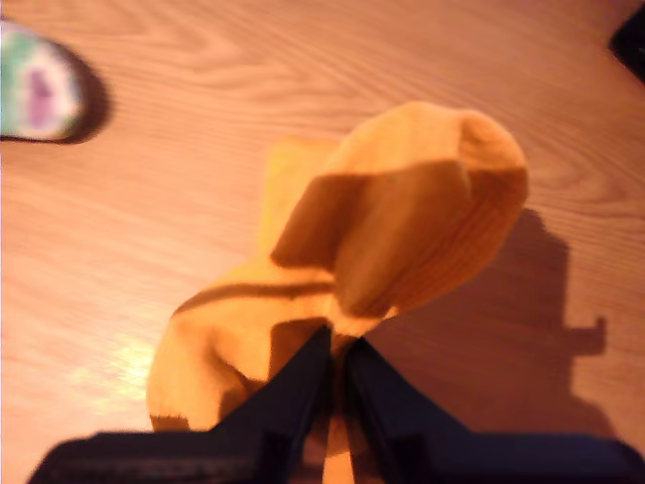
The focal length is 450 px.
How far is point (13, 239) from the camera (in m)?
0.241
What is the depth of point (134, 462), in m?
0.053
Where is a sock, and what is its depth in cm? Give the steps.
Position in the image: (41, 106)
Edges: (41, 37), (41, 139)
Size in the image = 139 - 37 = 102 px
True size ~ 5.0 cm
Distance = focal length * true size / size in the image = 450 * 5.0 / 102 = 22.1 cm
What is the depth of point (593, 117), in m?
0.285
